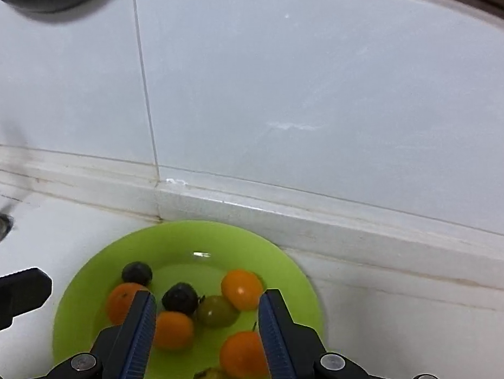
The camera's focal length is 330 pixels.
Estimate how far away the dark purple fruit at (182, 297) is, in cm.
25.5
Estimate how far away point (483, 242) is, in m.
0.245
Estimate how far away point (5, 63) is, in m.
0.312
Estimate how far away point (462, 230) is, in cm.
25.2
